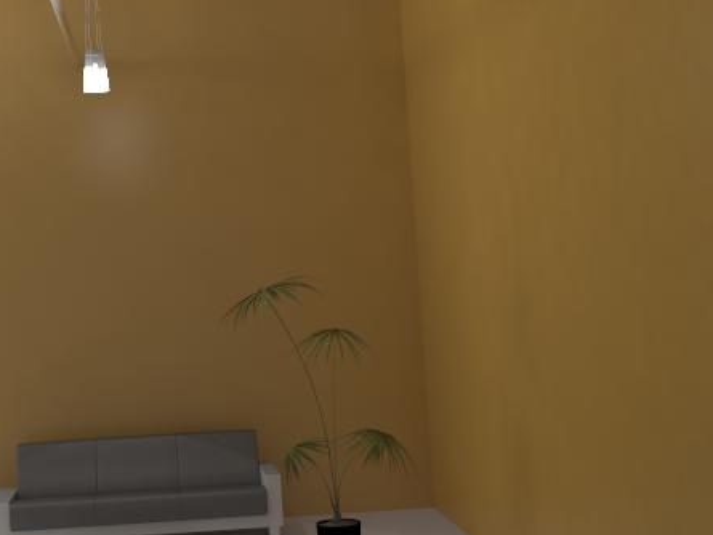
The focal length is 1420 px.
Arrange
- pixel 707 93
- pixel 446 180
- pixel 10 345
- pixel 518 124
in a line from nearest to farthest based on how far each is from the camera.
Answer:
pixel 707 93, pixel 518 124, pixel 446 180, pixel 10 345

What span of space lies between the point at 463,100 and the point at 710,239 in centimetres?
420

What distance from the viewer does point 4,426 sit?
1130 centimetres

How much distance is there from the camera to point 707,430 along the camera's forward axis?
233 inches

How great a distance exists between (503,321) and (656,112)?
10.0 ft

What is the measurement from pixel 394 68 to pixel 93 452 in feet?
13.0

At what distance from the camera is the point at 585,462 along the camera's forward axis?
24.9 feet

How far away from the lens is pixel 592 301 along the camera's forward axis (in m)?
7.28

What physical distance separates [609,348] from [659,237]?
937mm

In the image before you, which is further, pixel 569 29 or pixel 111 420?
pixel 111 420

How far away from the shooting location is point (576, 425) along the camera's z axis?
25.3ft

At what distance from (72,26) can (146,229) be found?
1777 millimetres

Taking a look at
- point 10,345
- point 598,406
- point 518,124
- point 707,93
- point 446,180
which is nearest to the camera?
point 707,93

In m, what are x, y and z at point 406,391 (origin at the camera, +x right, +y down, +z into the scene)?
(0.39, 1.01, 11.77)

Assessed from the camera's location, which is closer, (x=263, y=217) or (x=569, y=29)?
(x=569, y=29)

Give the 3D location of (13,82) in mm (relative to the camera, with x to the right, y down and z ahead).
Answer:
(-2790, -1506, 11322)

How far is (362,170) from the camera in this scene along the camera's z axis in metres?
11.7

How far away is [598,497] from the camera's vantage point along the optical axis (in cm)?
742

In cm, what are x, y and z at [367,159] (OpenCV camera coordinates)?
(9, -89, 1174)

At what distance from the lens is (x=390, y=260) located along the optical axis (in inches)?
463

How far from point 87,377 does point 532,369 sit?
170 inches

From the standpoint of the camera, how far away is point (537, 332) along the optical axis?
8327mm

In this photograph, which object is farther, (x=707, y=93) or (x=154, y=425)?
(x=154, y=425)
